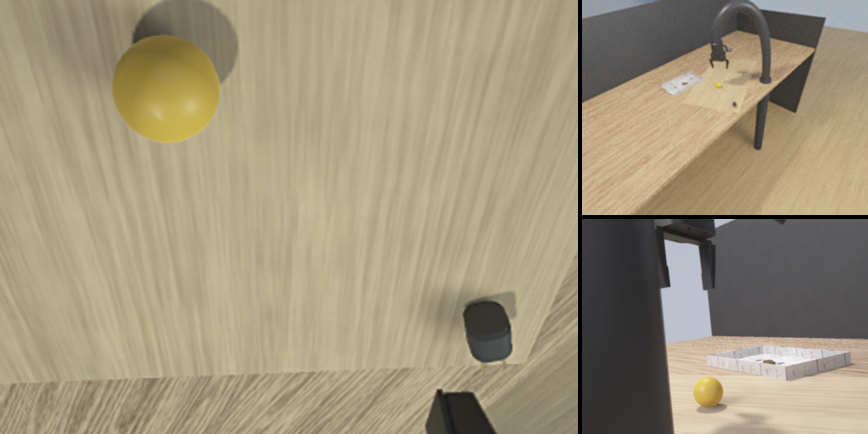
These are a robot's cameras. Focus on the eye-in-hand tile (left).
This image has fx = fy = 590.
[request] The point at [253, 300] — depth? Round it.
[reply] 34 centimeters.
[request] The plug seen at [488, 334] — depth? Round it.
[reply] 33 centimeters.
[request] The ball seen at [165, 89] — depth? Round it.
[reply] 20 centimeters.
